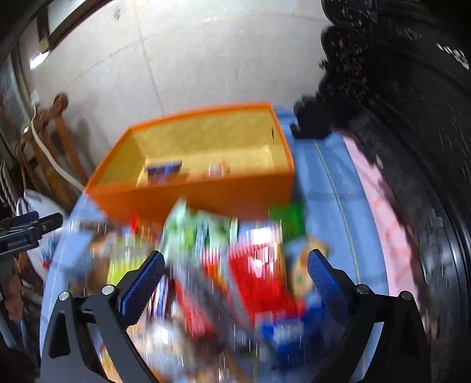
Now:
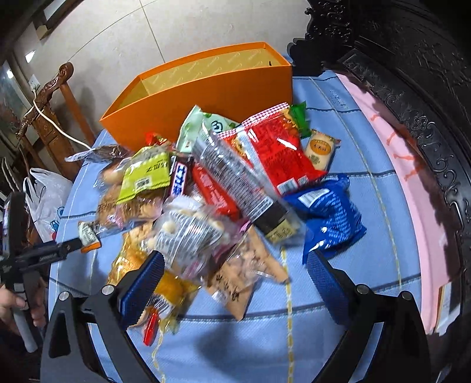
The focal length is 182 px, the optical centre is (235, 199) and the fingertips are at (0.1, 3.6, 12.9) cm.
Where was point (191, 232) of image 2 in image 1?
[171, 361]
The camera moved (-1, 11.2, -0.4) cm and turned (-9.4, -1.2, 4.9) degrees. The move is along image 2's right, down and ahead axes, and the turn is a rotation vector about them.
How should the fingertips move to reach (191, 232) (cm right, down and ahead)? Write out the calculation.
Match in image 1: (171, 361)
Lens distortion: too large to triangulate
Depth ≈ 14.1 cm
Right of the camera = (x - centre x) × depth / focal length = (191 - 235) × 14.1 / 182 = -3.4 cm
Down from the camera = (y - centre y) × depth / focal length = (232 - 199) × 14.1 / 182 = 2.6 cm
Offset = (right, down, depth) - fingertips = (-3.4, 2.6, 14.1) - (0.1, 3.6, 12.9) = (-3.5, -1.0, 1.2) cm
Between the fingers? maybe
